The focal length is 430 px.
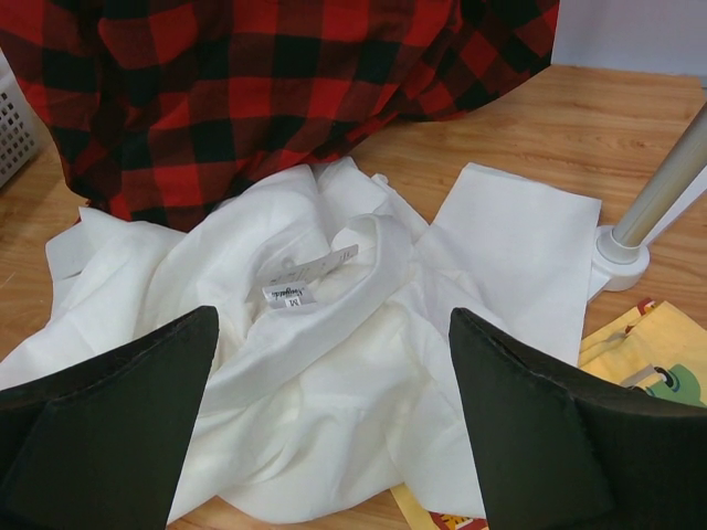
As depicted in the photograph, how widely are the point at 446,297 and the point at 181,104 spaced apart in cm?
28.6

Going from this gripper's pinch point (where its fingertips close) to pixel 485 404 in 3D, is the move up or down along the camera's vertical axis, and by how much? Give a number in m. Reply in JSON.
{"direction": "down", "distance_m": 0.018}

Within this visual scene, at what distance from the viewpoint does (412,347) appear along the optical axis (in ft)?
0.938

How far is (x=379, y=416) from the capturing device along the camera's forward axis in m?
0.276

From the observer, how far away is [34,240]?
18.39 inches

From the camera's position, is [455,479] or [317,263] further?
[317,263]

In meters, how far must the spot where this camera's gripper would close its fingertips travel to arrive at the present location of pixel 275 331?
0.132

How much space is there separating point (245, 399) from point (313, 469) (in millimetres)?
63

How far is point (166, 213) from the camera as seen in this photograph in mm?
428

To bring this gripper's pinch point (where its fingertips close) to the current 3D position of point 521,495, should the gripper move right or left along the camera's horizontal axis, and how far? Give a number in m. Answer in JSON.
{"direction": "right", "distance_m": 0.042}

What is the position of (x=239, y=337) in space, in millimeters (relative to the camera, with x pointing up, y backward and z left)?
(-58, -329, 85)

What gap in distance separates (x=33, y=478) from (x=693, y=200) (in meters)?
0.539

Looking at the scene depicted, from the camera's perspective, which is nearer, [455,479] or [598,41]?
[455,479]

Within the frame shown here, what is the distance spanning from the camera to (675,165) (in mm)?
296

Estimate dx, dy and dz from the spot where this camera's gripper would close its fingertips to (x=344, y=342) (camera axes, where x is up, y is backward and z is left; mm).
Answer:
(-37, -154, -2)

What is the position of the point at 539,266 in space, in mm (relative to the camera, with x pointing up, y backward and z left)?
(-4, -392, -174)

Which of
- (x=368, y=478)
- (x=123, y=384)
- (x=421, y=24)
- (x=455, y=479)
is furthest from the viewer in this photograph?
(x=421, y=24)

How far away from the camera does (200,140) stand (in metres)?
0.409

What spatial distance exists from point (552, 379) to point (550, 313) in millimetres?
304

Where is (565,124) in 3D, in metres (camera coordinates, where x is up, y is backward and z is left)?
(0.171, -0.527, -0.266)

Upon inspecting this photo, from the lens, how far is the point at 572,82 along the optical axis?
0.574m

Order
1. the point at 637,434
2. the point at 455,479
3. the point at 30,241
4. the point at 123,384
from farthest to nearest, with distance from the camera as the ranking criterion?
the point at 30,241, the point at 455,479, the point at 123,384, the point at 637,434

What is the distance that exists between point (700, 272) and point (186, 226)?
0.499m

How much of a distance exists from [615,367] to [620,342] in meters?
0.025

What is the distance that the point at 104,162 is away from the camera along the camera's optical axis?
0.417 m

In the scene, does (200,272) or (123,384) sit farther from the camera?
(200,272)

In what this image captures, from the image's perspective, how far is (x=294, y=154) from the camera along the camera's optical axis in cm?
42.6
